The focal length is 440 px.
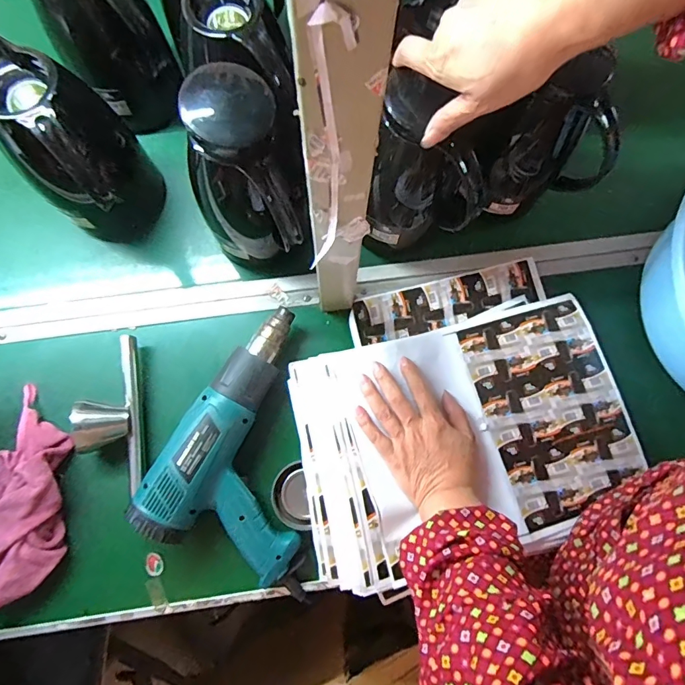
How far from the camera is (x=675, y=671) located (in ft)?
0.632

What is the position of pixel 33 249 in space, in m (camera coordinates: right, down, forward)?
(-0.410, -0.123, 0.580)

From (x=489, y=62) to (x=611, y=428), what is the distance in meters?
0.424

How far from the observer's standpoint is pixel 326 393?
496 mm

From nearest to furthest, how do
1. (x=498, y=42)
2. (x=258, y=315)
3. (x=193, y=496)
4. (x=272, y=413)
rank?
(x=498, y=42), (x=193, y=496), (x=272, y=413), (x=258, y=315)

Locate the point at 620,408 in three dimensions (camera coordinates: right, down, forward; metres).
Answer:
(0.334, 0.080, 0.525)

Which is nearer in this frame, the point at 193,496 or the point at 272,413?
the point at 193,496

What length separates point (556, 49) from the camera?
291mm

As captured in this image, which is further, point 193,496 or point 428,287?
point 428,287

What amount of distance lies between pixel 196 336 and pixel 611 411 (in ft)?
1.696

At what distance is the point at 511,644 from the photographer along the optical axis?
0.275 m

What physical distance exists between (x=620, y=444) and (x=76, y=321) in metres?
0.686

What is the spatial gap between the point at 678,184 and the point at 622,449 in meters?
0.443

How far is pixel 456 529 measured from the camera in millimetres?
382

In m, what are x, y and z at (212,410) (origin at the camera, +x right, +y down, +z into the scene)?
(-0.140, 0.074, 0.470)

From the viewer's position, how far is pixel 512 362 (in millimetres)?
531

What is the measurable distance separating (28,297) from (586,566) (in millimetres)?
708

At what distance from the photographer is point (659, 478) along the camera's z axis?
0.425 meters

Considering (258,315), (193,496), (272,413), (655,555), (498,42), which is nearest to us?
(655,555)

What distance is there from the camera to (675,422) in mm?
547

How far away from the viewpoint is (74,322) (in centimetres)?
55.8

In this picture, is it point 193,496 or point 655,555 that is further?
point 193,496

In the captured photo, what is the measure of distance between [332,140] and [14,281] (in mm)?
545
